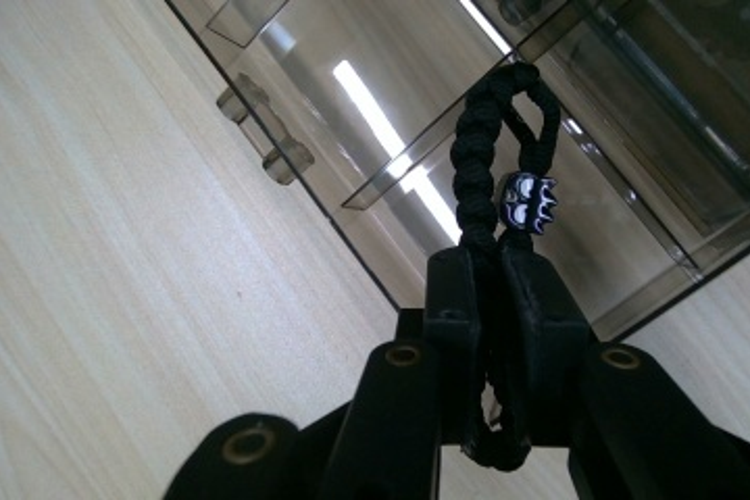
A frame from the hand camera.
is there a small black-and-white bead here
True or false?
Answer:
True
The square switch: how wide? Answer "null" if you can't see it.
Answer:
null
